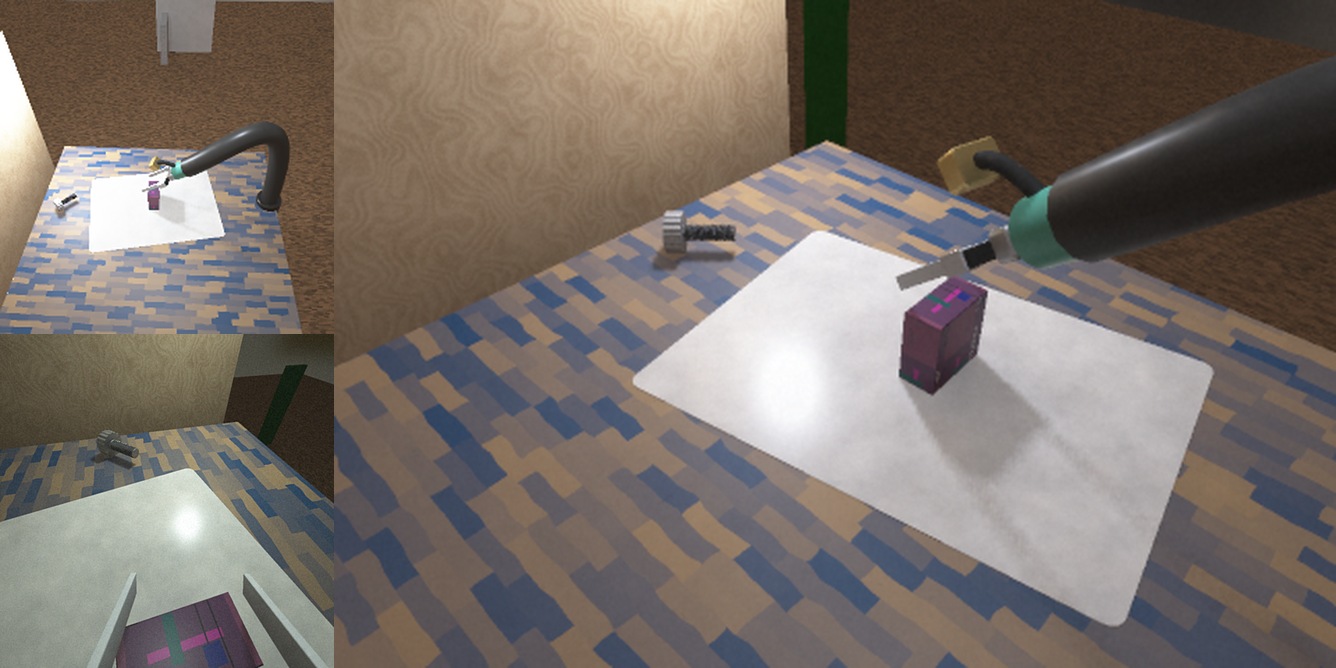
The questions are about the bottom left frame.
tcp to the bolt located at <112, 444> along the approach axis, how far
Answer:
Looks like 0.245 m.
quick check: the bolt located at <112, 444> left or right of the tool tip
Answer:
Left for the bolt located at <112, 444>.
